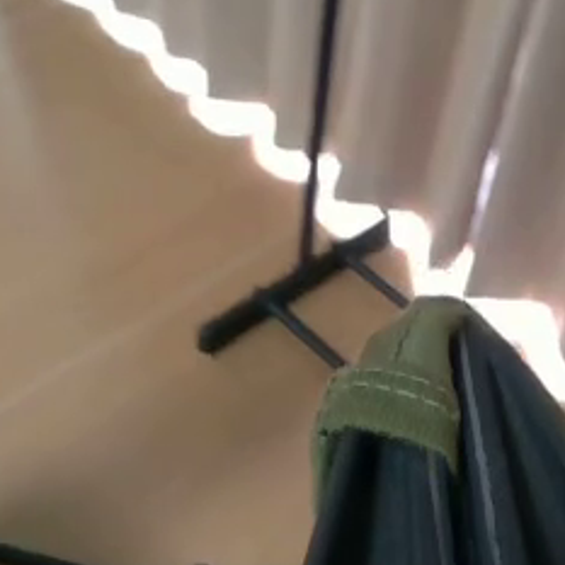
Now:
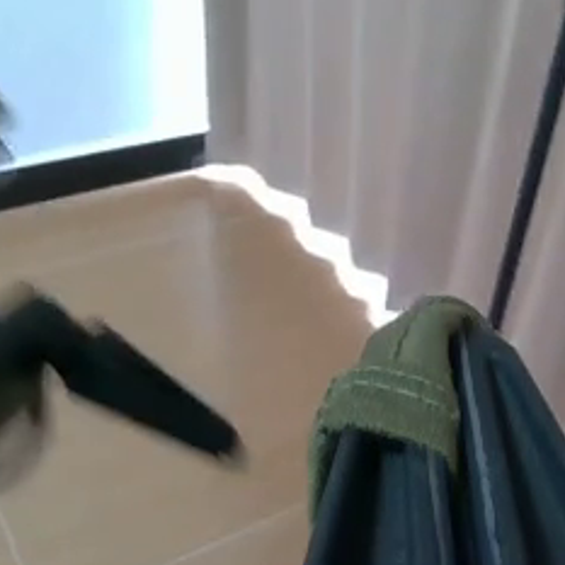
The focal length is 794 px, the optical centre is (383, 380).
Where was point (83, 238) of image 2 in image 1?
out of view
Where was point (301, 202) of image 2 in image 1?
out of view
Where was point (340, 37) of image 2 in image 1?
out of view
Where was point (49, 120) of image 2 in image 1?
out of view
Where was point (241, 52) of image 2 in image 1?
out of view
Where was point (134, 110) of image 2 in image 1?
out of view
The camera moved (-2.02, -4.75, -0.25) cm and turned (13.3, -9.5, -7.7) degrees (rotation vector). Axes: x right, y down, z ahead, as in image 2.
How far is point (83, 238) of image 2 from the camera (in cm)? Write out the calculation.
Match in image 1: out of view, so can't triangulate
Depth ≈ 168.5 cm
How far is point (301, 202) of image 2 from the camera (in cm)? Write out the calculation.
Match in image 1: out of view, so can't triangulate
Depth ≈ 155.1 cm
